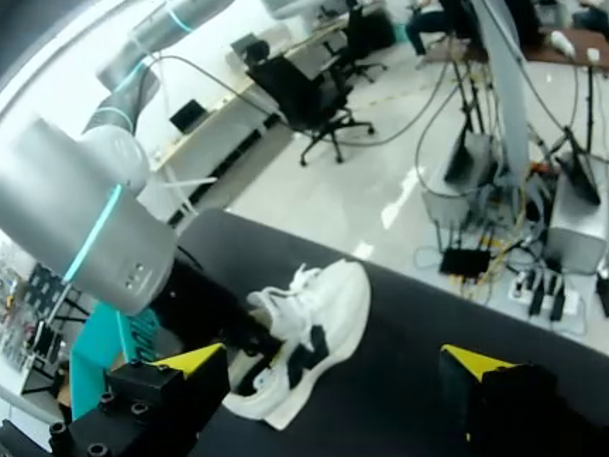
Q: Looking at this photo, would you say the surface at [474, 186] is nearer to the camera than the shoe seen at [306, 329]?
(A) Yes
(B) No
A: (B)
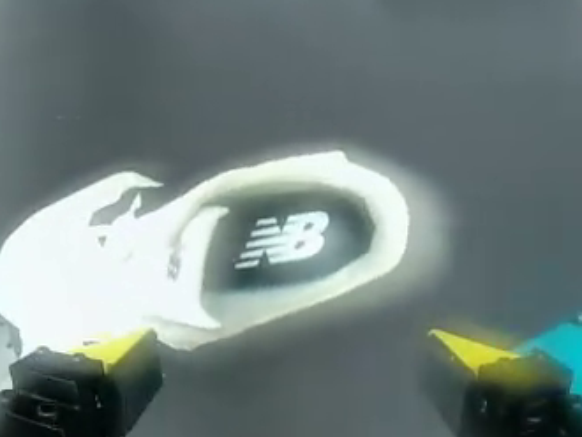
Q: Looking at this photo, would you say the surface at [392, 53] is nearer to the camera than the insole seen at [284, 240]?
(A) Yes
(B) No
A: (B)
